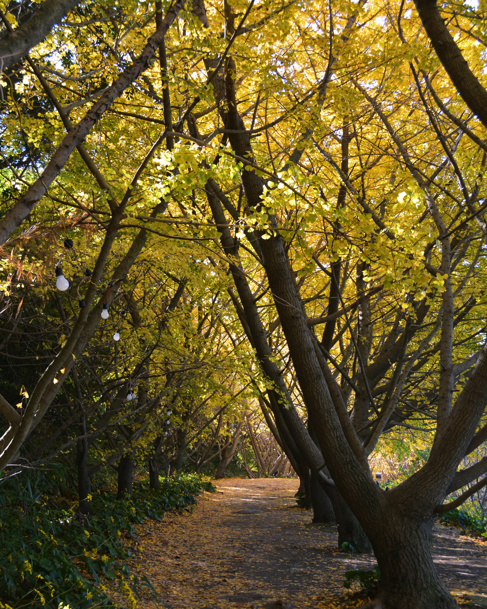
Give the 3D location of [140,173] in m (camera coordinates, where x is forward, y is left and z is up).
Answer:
(2.89, 0.68, 0.87)

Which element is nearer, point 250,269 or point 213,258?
point 213,258

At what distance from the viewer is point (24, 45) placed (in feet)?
6.52

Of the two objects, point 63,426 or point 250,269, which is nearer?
point 63,426

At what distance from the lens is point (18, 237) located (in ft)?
8.82

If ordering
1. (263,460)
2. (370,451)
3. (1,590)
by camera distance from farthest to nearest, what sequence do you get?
(263,460)
(370,451)
(1,590)

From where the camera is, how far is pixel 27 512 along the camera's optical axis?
4.70m

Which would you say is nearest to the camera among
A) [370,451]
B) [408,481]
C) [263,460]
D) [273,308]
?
[408,481]

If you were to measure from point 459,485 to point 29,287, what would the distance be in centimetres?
491

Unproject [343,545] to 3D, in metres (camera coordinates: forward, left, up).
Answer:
(5.99, -1.37, -3.31)

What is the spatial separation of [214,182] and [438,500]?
13.5 feet

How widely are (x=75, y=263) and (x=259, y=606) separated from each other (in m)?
4.04

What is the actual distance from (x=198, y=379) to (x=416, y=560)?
450 centimetres

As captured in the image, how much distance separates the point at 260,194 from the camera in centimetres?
464

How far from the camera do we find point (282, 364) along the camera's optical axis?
31.5 ft

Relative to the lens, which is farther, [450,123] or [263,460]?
[263,460]

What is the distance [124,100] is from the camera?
211 inches

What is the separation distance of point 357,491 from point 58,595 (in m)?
2.63

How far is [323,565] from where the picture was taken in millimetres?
5438

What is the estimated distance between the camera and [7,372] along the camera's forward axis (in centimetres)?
643

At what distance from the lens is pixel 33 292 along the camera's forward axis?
596 cm

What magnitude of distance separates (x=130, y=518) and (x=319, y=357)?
13.7ft

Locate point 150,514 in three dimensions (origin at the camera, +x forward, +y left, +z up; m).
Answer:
(7.62, 1.64, -3.68)
